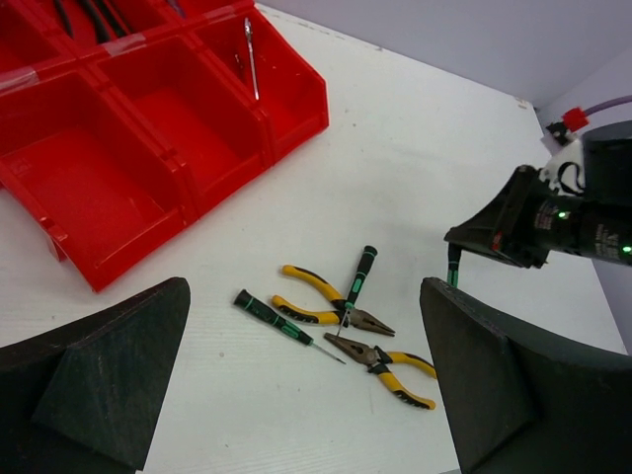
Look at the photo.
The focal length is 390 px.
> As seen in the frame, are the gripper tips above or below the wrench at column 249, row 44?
The gripper tips appear below the wrench at column 249, row 44 in the frame.
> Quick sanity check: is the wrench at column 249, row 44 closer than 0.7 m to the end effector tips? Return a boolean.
true
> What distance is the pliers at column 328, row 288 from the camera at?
It's roughly 0.459 m from the lens.
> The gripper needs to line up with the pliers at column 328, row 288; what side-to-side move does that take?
Roughly 0.018 m right for the pliers at column 328, row 288.
